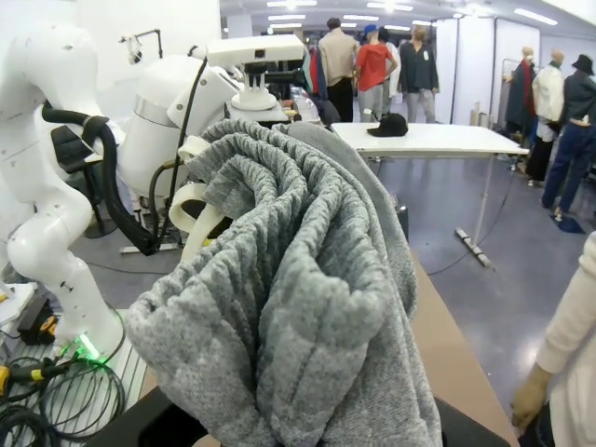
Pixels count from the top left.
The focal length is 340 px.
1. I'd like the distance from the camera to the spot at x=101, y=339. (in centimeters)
Around 70.4 cm
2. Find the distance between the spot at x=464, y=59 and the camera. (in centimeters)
Around 459.6 cm
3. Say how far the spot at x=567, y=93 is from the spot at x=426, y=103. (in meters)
Around 1.904 m
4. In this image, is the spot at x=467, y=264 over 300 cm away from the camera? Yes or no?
No
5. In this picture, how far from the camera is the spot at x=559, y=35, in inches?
Around 137.2 in
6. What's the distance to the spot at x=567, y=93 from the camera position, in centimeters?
Around 236.1 cm
